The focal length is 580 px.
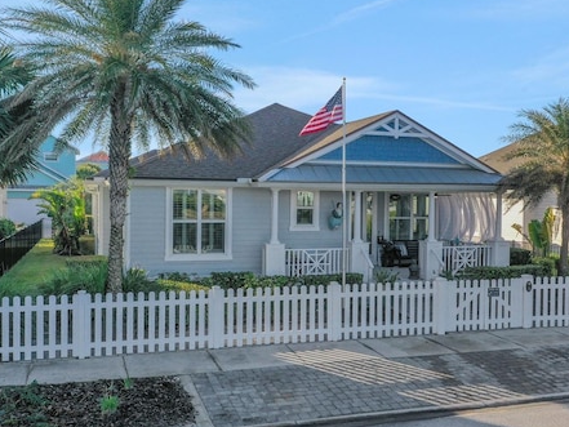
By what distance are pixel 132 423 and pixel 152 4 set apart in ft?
26.1

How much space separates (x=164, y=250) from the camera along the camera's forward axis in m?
15.5

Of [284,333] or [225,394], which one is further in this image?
[284,333]

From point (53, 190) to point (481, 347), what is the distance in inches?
845

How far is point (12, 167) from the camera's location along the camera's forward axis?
12737 millimetres

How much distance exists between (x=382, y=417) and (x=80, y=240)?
1854 centimetres

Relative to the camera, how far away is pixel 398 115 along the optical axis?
16.7m

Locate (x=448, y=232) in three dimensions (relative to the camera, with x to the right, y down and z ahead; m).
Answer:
(6.55, 0.77, 22.92)

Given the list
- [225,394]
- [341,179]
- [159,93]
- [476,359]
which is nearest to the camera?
[225,394]

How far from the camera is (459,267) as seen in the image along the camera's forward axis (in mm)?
17198

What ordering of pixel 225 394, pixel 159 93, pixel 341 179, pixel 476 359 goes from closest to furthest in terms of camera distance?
pixel 225 394, pixel 476 359, pixel 159 93, pixel 341 179

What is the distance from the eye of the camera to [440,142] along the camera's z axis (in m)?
17.0

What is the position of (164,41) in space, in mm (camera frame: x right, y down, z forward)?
(-2305, -3308, 11351)

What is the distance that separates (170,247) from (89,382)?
8.04 metres

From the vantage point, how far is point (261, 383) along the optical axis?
7.70 metres

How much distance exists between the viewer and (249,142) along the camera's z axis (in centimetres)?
1309

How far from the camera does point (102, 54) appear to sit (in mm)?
11287

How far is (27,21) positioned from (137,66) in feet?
7.00

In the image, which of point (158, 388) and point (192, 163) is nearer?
point (158, 388)

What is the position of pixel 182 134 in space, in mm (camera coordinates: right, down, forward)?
(-2047, -1587, 11852)

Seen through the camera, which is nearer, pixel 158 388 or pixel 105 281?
pixel 158 388

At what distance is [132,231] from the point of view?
15.4 metres

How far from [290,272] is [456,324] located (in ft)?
20.3
